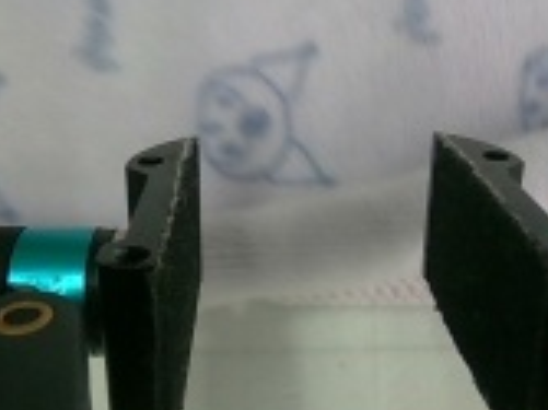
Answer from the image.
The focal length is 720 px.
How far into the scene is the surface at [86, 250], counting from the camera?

8.3 cm

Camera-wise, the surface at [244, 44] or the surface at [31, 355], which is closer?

The surface at [31, 355]

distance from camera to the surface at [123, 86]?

13.7 cm

